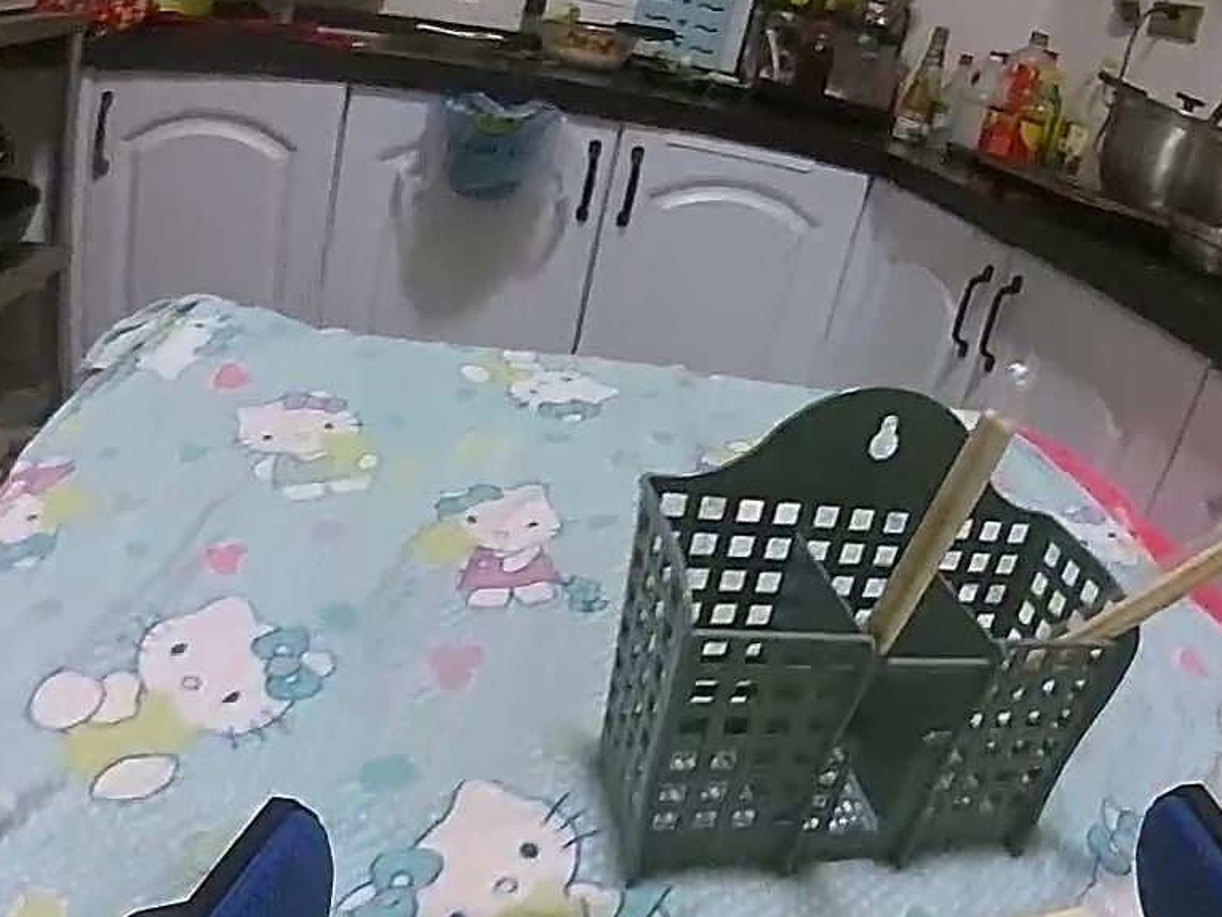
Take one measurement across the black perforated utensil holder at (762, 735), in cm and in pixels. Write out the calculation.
True span ≈ 17.5 cm
Edges: (844, 393), (878, 855)
Span in pixels = √((878 − 844)² + (855 − 393)²) = 463 px
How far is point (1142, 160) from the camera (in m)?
1.21
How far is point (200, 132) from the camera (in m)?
1.21
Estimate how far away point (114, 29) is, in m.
1.08
